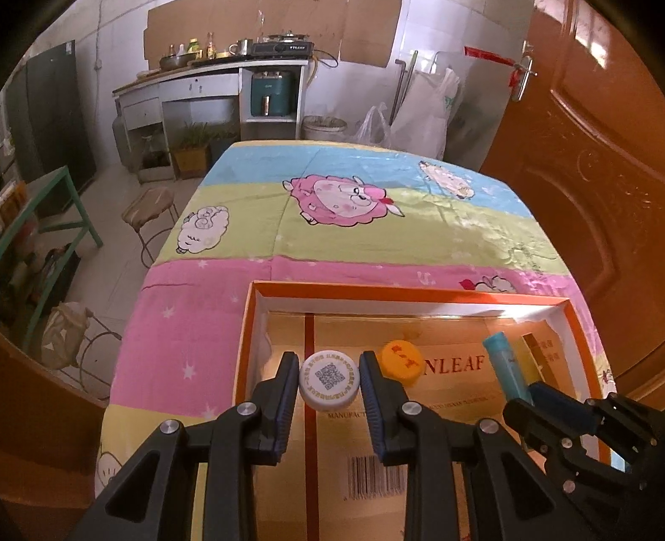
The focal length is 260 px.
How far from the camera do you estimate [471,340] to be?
17.7 centimetres

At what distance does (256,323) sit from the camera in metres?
0.15

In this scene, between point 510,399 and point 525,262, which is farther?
point 525,262

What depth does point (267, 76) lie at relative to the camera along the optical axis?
1116 millimetres

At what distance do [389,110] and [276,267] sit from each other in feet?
5.80

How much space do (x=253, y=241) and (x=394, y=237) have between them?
0.440 ft

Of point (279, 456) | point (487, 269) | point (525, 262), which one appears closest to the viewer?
point (279, 456)

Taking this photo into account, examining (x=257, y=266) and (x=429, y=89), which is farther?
(x=429, y=89)

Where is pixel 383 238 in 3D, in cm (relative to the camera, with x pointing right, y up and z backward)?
(4.9, 3.2, -24.7)

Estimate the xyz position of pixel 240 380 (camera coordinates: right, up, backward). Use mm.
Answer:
(-46, -55, -117)

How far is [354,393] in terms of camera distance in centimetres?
10.8

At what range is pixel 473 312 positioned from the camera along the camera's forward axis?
18.8 cm

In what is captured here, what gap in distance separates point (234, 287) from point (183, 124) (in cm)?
175.9

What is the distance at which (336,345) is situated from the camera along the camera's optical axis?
0.536 feet

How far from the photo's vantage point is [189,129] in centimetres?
137.7

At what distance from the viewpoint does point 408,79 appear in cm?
135.5

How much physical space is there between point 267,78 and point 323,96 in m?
0.47

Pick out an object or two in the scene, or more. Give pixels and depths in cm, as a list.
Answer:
- orange cap (401, 362): 14.8 cm
- cartoon sheep cloth (341, 200): 28.1 cm
- white bottle cap (329, 379): 11.2 cm
- orange-rimmed cardboard box (400, 289): 16.4 cm
- lighter (504, 367): 12.3 cm
- stool (149, 206): 82.9 cm
